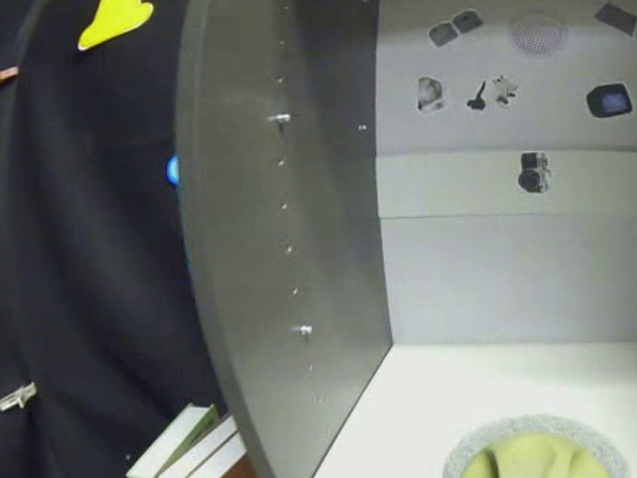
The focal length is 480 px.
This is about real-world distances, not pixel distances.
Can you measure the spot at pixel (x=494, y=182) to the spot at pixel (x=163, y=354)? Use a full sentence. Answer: The real-world distance between the spot at pixel (x=494, y=182) and the spot at pixel (x=163, y=354) is approximately 645 millimeters.
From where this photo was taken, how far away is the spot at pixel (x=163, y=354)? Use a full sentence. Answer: The image puts the spot at pixel (x=163, y=354) at a depth of 811 millimeters.
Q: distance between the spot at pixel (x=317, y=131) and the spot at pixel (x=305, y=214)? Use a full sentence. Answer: The direct distance between the spot at pixel (x=317, y=131) and the spot at pixel (x=305, y=214) works out to 76 millimeters.
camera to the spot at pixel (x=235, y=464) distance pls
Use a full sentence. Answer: The spot at pixel (x=235, y=464) appears at a camera distance of 440 millimeters.
